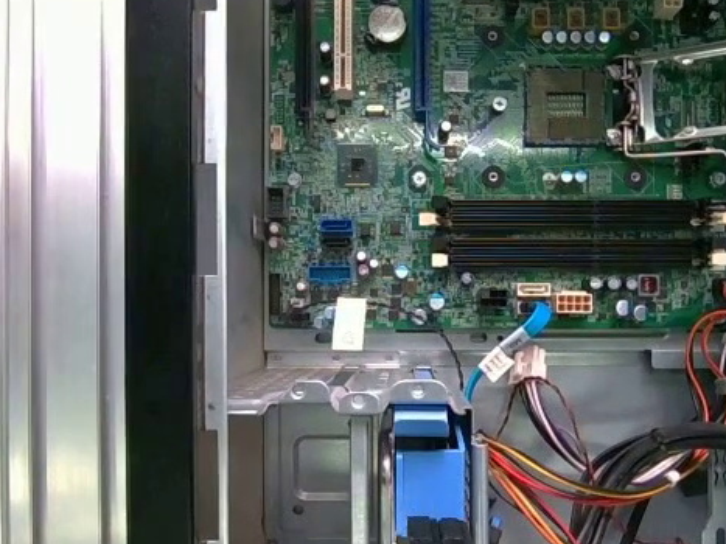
I want to know how far the disk located at [426, 457] is from the camera. (in cm)

Its depth is about 18.1 cm.

I want to know how far the surface at [191, 22] is from the camera. (in cm)

Its depth is about 17.6 cm.

I want to know how far the surface at [11, 33] is from the camera. (in cm)

Its depth is about 36.4 cm.

I want to know how far the surface at [80, 467] is from the camera. (in cm)

Its depth is about 34.9 cm.

I want to know how far the surface at [128, 513] is from the camera. (in cm)

Its depth is about 16.9 cm.

I want to know how far the surface at [420, 81] is from the camera. (in cm)

Its depth is about 32.4 cm.

What is the depth value of the surface at [331, 22] (cm)?

That's 32.7 cm.

